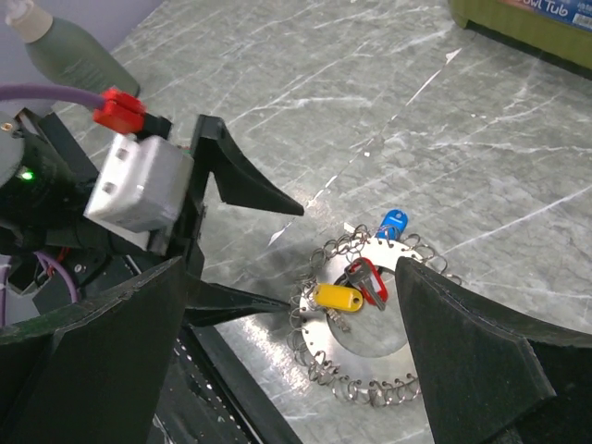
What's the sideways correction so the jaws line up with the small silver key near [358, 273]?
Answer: From here, 59 mm right.
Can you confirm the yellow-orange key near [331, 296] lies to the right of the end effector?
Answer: Yes
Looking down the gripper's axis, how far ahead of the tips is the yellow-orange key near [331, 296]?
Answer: Looks like 88 mm.
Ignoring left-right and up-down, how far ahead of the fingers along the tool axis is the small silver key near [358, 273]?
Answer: Around 109 mm to go.
